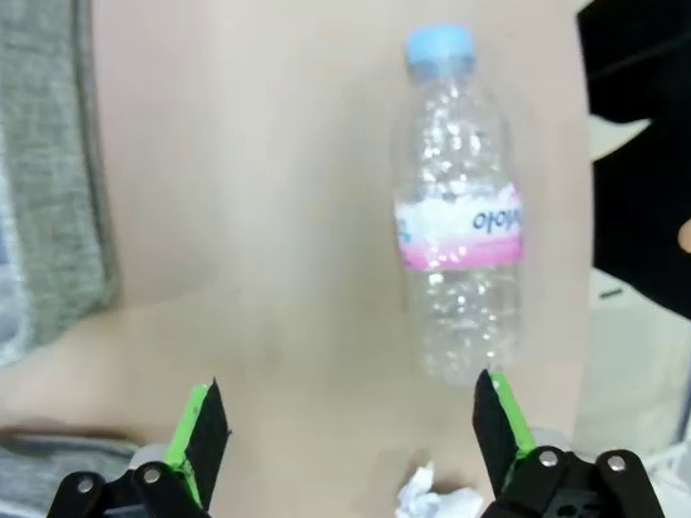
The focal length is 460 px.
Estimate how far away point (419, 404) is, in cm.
25.4
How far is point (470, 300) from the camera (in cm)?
19.9
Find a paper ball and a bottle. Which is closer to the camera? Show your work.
Paper ball: pixel (439, 509), depth ≈ 24.7 cm
Bottle: pixel (458, 200), depth ≈ 18.3 cm
Compare the depths: 18.3 < 24.7
Closer: bottle
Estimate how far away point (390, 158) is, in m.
0.225
